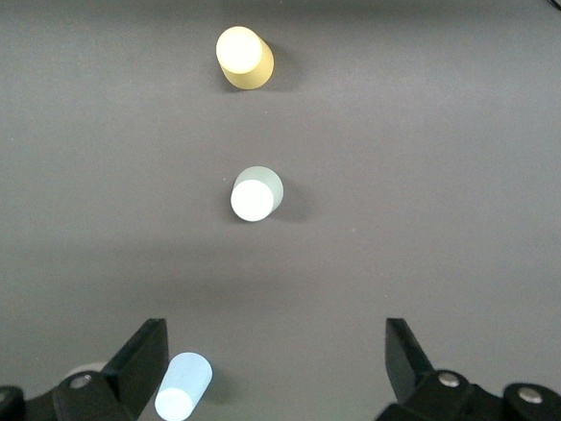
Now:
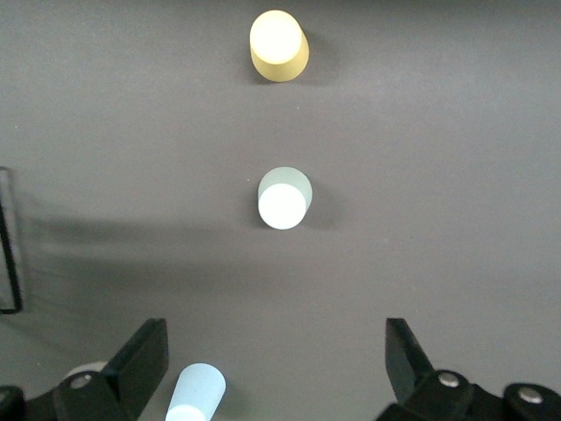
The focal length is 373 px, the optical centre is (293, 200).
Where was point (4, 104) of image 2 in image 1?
[1, 118]
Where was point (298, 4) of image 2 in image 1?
[262, 20]
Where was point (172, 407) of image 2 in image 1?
[161, 390]
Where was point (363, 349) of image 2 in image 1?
[338, 333]
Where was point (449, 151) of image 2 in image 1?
[405, 146]
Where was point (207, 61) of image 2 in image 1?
[182, 73]
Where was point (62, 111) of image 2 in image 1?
[54, 123]
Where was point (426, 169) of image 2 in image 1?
[385, 164]
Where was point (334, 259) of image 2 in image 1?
[307, 249]
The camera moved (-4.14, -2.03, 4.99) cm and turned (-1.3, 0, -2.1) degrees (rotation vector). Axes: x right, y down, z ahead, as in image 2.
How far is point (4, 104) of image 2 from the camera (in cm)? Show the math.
In image 1: (1, 118)
Lens distortion: small
With the camera's turn undone = (1, 118) rotated by (1.3, 0, 2.1) degrees = (3, 98)
Disparity in y = 98 - 104 = -6 px, too small to triangulate
Depth by eye ≈ 51.2 cm
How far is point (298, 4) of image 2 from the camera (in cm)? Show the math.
In image 1: (262, 20)
Lens distortion: small
With the camera's turn undone = (262, 20) rotated by (1.3, 0, 2.1) degrees = (268, 8)
Disparity in x = 268 - 298 = -30 px
Pixels from centre = 268 - 293 = -25 px
Depth = (focal length × move right - pixels from centre × move ahead) / disparity = (373 × (-4.14) - (-25) × 4.99) / (-30) = (-1544.22 - (-124.75)) / (-30) = -1419.47 / (-30) = 47.3 cm
